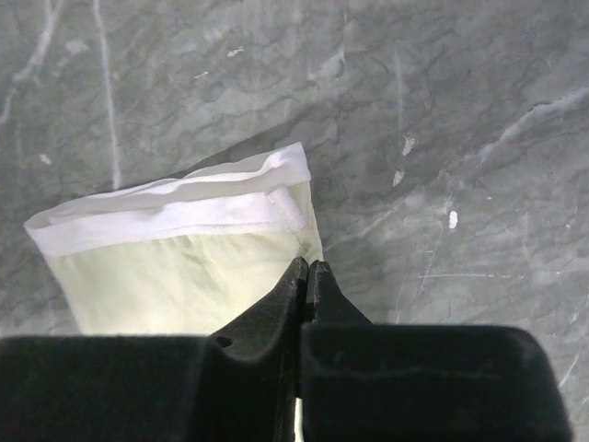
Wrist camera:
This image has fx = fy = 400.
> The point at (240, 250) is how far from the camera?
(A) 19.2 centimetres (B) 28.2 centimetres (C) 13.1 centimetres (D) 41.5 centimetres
(A)
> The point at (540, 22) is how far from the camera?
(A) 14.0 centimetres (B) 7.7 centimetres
(A)
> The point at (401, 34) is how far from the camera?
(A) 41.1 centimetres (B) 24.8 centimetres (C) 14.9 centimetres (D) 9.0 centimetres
(C)
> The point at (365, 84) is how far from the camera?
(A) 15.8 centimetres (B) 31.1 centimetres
(A)
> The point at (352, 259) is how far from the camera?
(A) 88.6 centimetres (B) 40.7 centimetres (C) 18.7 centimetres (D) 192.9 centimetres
(C)
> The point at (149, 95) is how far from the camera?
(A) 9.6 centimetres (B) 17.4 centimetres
(B)
